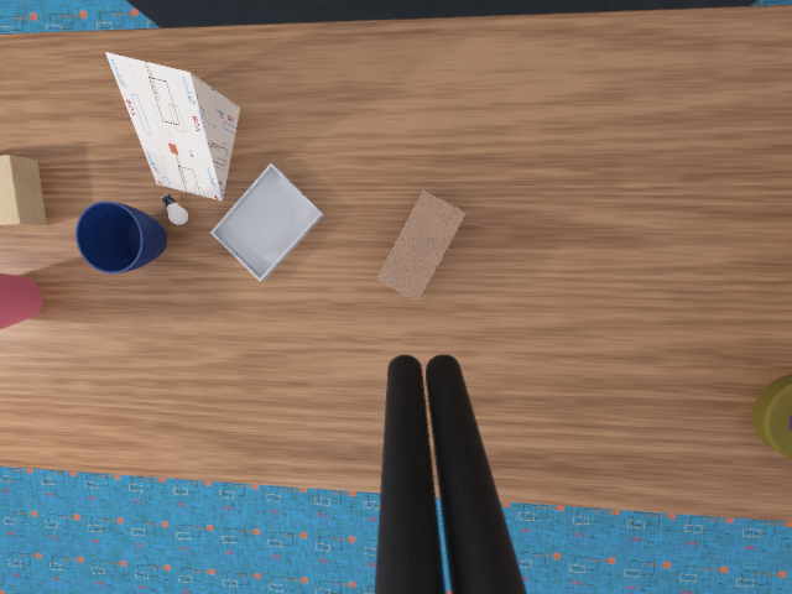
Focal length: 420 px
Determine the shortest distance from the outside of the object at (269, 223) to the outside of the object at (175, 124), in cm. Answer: 1.8
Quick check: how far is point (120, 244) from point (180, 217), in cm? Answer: 8.3
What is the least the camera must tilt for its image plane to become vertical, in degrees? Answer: 81
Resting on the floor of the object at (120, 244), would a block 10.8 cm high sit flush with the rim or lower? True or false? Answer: false
